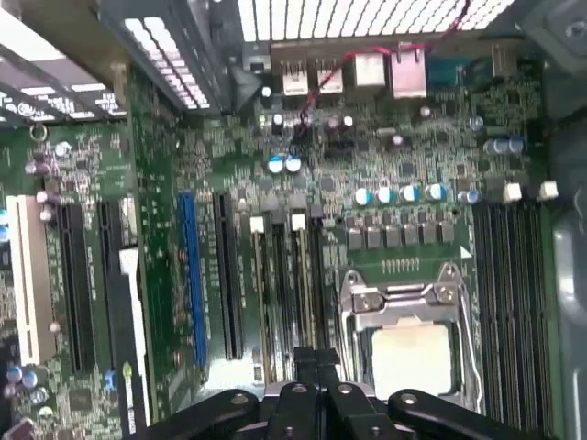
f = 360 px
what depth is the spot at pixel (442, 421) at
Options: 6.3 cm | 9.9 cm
9.9 cm
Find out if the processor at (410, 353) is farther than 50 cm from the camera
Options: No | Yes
No
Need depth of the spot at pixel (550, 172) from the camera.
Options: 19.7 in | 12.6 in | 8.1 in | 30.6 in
8.1 in
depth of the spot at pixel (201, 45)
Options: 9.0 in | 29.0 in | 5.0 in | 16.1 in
5.0 in
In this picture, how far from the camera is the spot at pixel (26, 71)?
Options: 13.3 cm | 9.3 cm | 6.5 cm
13.3 cm
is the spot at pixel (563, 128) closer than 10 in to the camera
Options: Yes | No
Yes
